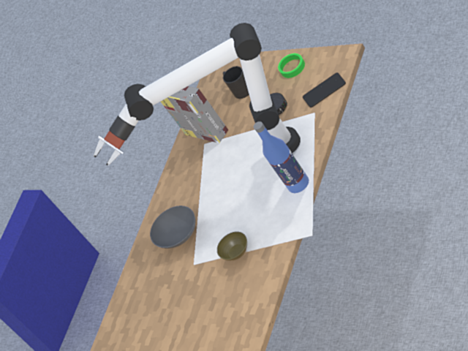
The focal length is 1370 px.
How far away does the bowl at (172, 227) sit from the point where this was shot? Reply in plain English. The scene depth at the bowl at (172, 227) is 450 cm.
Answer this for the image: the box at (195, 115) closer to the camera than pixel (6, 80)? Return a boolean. True
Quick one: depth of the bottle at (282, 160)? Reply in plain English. The bottle at (282, 160) has a depth from the camera of 423 cm.
